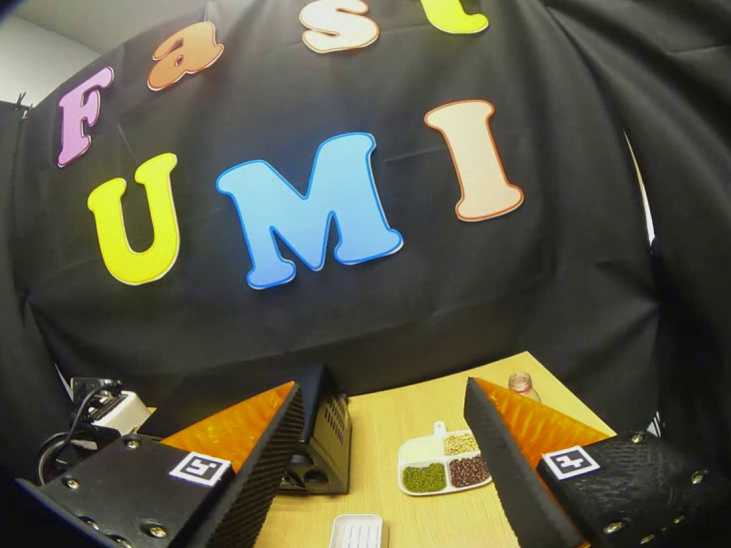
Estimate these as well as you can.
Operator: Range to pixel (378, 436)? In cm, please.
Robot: Its depth is about 55.8 cm.
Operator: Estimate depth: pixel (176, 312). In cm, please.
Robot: I'd estimate 67.6 cm.
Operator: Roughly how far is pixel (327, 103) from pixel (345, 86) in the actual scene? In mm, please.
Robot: Estimated: 63 mm.
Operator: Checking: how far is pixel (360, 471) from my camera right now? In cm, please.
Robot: The camera is 47.0 cm from pixel (360, 471).
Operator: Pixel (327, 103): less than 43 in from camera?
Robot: Yes
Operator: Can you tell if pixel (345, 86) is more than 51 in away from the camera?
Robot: No
